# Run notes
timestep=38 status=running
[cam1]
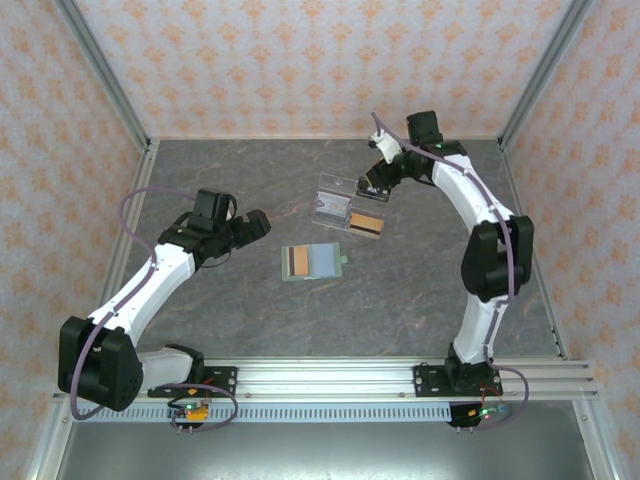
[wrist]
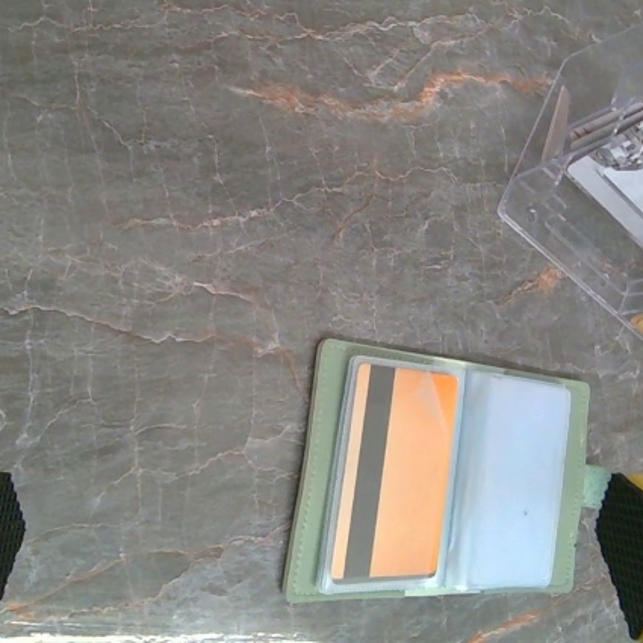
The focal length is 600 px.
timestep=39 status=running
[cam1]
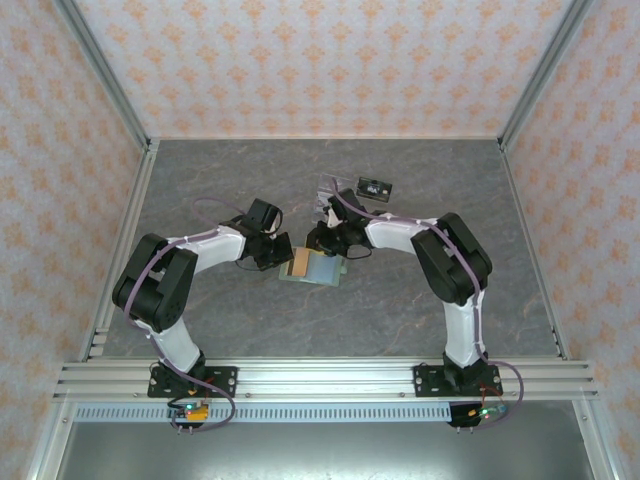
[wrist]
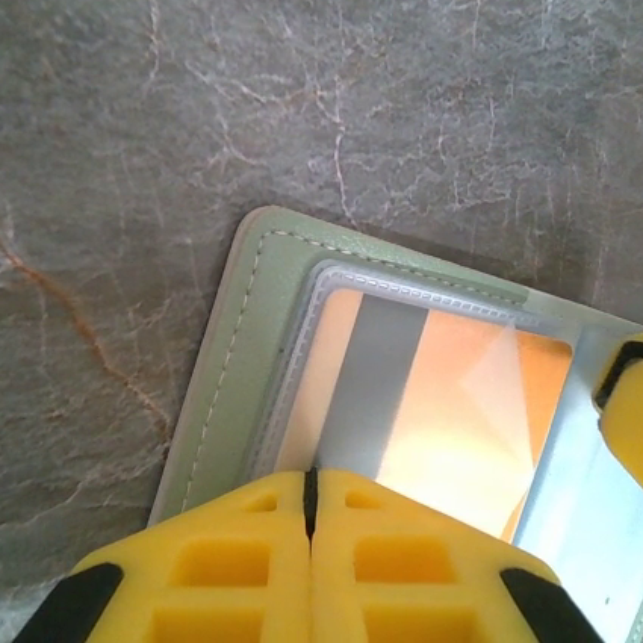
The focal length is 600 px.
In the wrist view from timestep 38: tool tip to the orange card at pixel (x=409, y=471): 17 centimetres
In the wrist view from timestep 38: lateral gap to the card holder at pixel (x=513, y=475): right: 10 centimetres
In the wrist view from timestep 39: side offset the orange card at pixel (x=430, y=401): right: 2 centimetres
